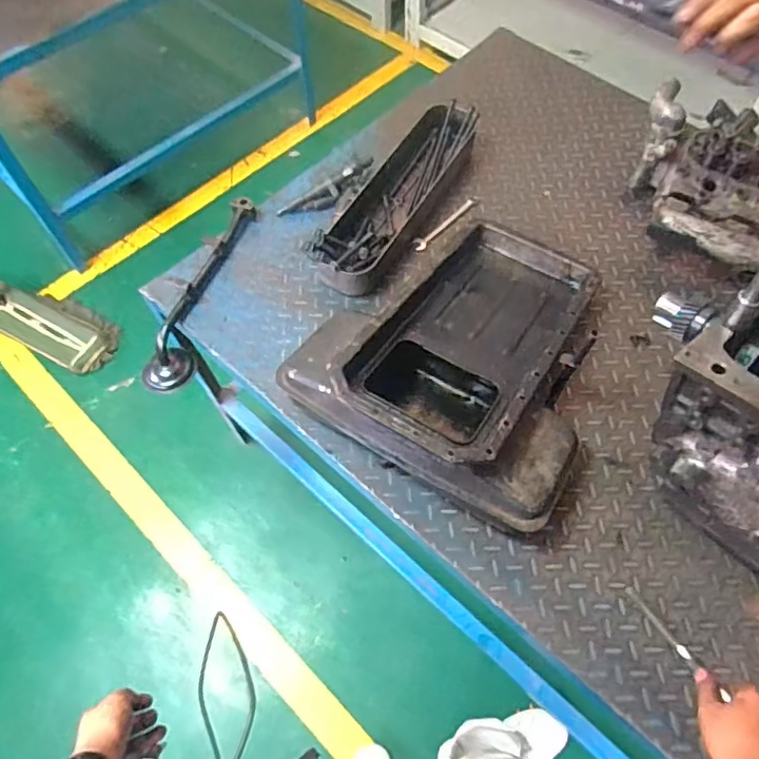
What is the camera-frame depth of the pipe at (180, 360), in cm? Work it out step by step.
Opposite edges: (236, 200), (161, 392)
Real span parallel to the image plane ≈ 37.6 cm
Span in pixels = √((236 - 161)² + (392 - 200)²) = 206 px
Focal length ≈ 590 px
Distance = focal length · real span / span in pixels = 590 · 37.6 / 206 = 107.7 cm
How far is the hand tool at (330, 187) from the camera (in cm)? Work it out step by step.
Opposite edges: (282, 216), (370, 157)
Real span parallel to the image plane ≈ 20.2 cm
Span in pixels = √((370 - 282)² + (216 - 157)²) = 106 px
Distance = focal length · real span / span in pixels = 590 · 20.2 / 106 = 112.4 cm
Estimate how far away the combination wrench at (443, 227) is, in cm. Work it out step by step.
Opposite edges: (414, 250), (473, 198)
Real span parallel to the image plane ≈ 15.0 cm
Span in pixels = √((473 - 414)² + (250 - 198)²) = 79 px
Distance = focal length · real span / span in pixels = 590 · 15.0 / 79 = 112.0 cm
